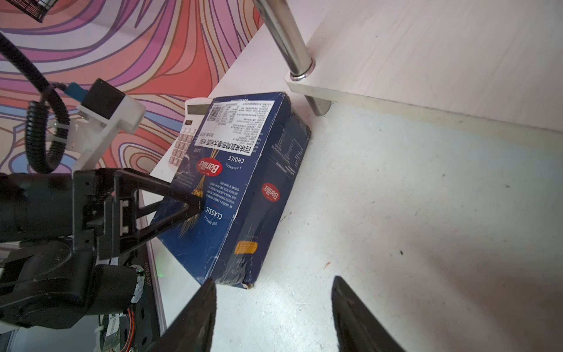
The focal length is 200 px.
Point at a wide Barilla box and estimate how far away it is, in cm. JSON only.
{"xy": [239, 166], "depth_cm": 21.0}
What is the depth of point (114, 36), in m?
0.384
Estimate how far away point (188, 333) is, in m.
0.063
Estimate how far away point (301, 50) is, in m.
0.211
